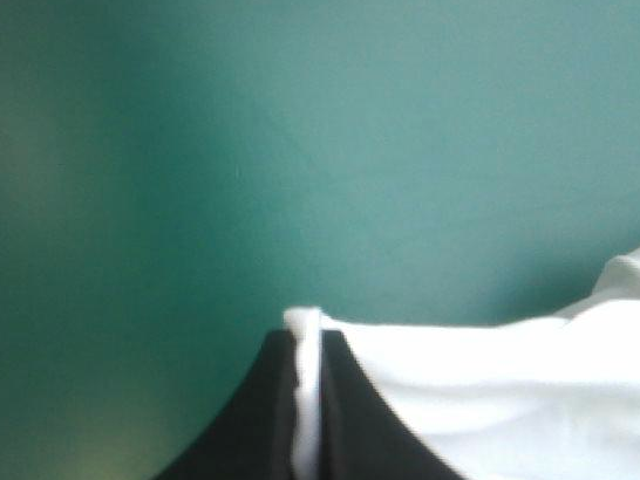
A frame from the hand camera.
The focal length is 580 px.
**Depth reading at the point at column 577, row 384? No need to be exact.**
238mm

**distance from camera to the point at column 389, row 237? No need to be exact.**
336mm

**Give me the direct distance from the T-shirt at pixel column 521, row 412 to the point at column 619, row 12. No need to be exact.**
249mm

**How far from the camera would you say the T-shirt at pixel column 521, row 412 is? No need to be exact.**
240mm

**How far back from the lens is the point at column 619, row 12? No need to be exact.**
346mm

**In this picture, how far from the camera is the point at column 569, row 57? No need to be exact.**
344mm

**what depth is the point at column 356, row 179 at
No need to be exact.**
341mm

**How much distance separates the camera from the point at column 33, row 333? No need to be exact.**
338mm

